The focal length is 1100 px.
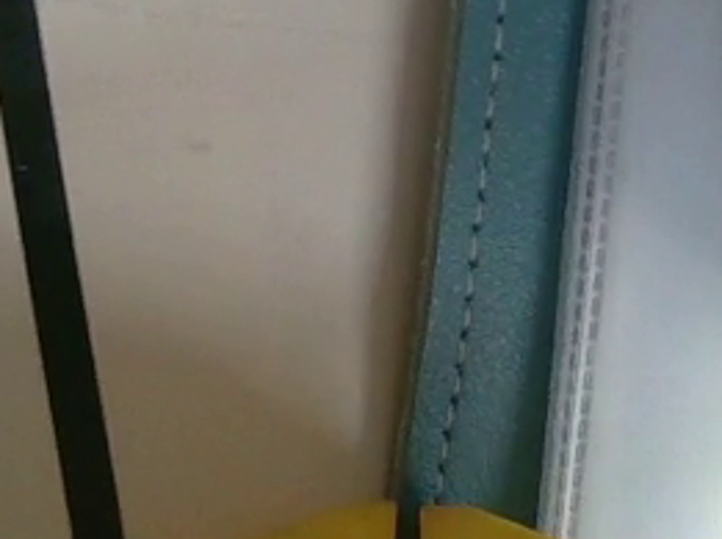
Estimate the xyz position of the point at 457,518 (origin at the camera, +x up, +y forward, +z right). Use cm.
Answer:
(-1.9, 8.9, 0.8)

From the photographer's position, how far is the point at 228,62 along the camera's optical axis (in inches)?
3.46

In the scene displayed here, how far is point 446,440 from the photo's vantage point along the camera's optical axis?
0.308 ft

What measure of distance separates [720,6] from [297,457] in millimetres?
55

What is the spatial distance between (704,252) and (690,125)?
0.01 metres

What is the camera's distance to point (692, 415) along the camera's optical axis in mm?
101

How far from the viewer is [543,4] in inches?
3.62

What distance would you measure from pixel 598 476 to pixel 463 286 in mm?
21

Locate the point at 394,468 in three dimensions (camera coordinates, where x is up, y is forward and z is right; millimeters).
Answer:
(-17, 97, 3)

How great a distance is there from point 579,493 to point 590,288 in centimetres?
1.8

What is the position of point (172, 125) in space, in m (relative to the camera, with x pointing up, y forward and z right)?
(0.012, 0.087, -0.015)

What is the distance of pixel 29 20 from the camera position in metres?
0.08

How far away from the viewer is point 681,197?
0.10 metres

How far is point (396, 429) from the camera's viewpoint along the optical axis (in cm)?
9.7

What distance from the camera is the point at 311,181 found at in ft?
0.30

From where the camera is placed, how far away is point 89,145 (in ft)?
0.28
